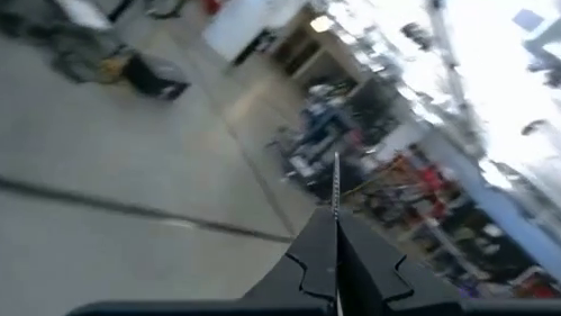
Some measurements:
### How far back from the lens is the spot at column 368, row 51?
472.2 centimetres

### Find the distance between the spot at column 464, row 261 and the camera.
443.1 centimetres

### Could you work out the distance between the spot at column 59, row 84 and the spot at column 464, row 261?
459.5 centimetres

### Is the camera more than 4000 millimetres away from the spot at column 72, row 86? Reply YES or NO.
NO

